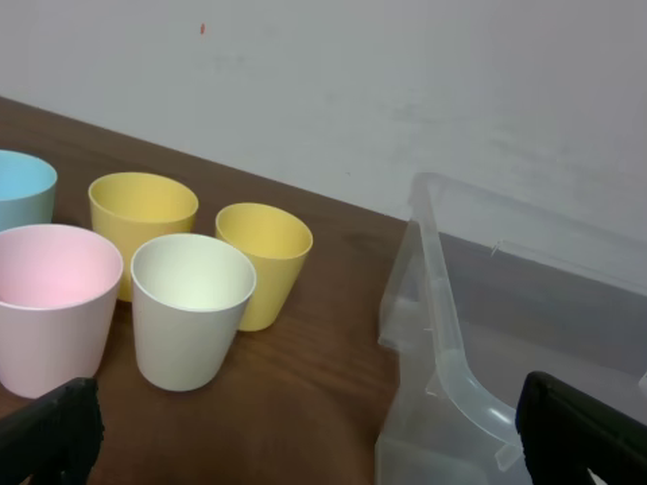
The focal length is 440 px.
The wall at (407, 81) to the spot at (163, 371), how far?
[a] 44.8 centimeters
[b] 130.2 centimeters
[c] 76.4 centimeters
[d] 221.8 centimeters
a
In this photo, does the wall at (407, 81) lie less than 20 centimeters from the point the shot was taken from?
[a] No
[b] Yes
a
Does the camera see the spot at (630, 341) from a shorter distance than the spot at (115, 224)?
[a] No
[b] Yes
a
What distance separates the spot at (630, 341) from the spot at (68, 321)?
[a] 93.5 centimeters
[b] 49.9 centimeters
b
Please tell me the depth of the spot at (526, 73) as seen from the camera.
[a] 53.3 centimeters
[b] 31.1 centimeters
a
